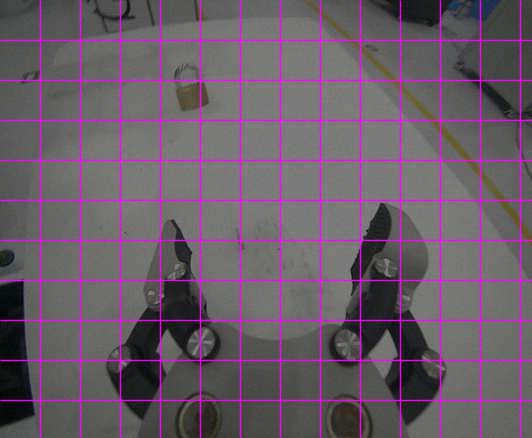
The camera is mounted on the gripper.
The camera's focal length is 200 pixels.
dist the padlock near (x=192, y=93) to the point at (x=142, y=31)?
0.304 metres.
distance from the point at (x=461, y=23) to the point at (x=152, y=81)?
5.530 metres.
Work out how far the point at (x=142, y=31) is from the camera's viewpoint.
0.409 metres.
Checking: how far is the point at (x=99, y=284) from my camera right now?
0.187 metres.
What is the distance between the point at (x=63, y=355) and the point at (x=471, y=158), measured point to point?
2.190 metres.
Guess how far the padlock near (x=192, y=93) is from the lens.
0.288 metres.
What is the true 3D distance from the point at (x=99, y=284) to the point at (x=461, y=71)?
3.486 metres.
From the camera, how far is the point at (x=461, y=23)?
3.039 metres.
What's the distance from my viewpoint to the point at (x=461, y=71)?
2.064 metres.
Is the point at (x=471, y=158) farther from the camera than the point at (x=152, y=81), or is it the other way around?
The point at (x=471, y=158).
